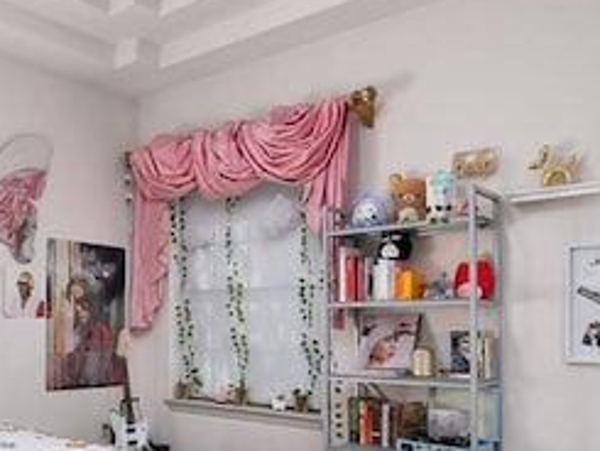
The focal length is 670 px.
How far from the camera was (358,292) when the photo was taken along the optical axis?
3.70 meters

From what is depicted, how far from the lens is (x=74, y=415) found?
409 cm

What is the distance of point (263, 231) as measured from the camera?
434 centimetres

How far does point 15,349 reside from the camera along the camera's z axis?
150 inches

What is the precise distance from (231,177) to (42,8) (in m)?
1.42

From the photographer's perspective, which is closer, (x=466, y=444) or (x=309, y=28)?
(x=466, y=444)

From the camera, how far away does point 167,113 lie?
15.6 ft

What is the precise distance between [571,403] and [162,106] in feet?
10.4

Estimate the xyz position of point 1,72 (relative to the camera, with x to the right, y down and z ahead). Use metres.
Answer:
(-1.82, -0.92, 3.98)

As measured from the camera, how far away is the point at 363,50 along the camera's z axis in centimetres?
401

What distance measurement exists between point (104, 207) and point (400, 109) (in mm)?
2044

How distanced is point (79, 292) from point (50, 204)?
23.8 inches

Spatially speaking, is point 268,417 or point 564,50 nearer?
point 564,50

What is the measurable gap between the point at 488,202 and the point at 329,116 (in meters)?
0.97

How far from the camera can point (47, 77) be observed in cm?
427

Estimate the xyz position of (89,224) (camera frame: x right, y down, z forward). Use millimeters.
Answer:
(-1439, -4, 4399)

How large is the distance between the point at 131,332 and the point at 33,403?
0.92 m

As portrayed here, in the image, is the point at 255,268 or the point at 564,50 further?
the point at 255,268

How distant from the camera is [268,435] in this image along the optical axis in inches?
161

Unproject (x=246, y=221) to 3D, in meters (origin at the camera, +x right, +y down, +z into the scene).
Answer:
(-0.38, -0.01, 4.41)

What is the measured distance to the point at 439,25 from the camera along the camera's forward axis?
3.79 meters
